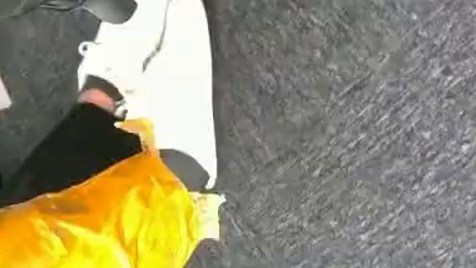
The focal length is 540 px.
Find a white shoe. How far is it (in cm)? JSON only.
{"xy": [173, 98], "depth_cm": 70.7}
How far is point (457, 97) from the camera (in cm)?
58.3
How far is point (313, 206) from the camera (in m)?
0.682
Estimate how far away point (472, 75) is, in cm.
57.4
